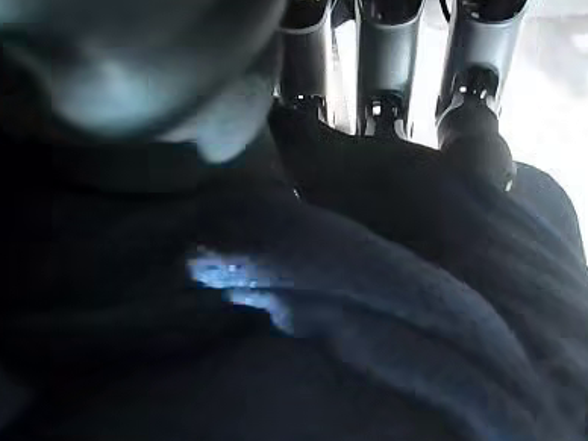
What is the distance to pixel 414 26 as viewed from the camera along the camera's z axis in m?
0.12

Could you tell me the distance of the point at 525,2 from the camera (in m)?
0.10

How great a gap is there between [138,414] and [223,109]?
3.8 centimetres

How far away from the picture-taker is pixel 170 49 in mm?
54

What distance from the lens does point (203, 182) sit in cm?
6.8

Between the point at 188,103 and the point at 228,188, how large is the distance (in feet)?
0.05

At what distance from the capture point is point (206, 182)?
68 mm

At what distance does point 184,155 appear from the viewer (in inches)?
2.53

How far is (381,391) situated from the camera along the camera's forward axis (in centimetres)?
6.2

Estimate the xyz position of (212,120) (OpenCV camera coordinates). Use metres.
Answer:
(-0.010, -0.013, 0.063)

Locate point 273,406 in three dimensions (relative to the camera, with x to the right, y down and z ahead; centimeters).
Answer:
(-0.3, 2.3, 5.9)

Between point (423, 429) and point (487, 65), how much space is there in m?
0.09

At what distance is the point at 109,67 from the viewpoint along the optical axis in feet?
0.17

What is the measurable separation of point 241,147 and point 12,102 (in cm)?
2.7

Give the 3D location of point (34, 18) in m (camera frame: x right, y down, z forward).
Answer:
(-0.024, -0.019, 0.047)

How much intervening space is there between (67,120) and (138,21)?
1.5 cm

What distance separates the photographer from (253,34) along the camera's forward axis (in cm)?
5.8

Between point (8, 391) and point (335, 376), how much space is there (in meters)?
0.04
